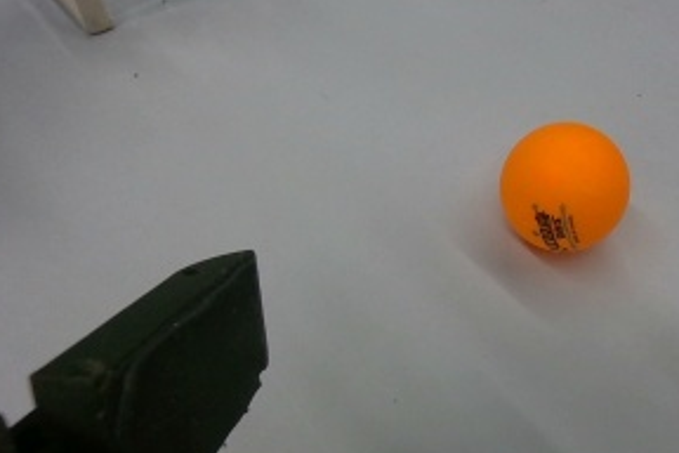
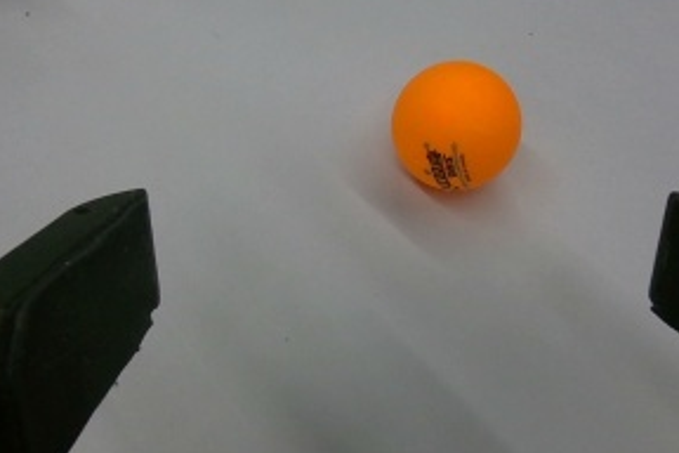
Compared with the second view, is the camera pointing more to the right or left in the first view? left
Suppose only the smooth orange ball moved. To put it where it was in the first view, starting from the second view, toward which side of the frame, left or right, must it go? right
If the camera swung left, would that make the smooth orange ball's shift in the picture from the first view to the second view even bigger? no
